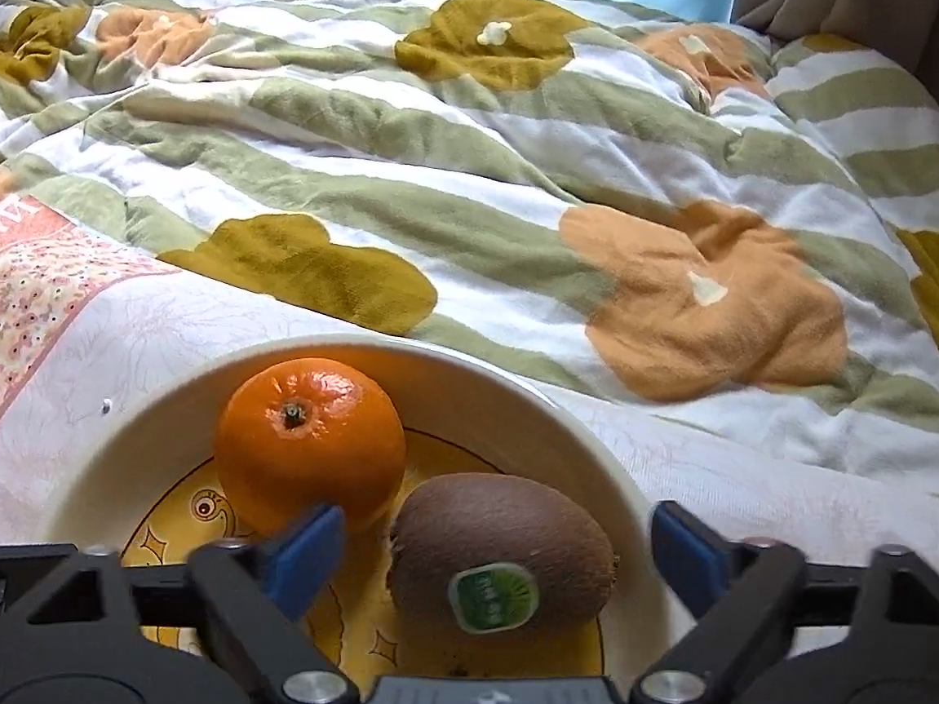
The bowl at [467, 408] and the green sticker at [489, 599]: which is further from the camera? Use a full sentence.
Comparing the bowl at [467, 408] with the green sticker at [489, 599], the object at greater depth is the bowl.
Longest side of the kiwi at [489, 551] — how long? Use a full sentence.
The real-world length of the kiwi at [489, 551] comes to approximately 2.3 in.
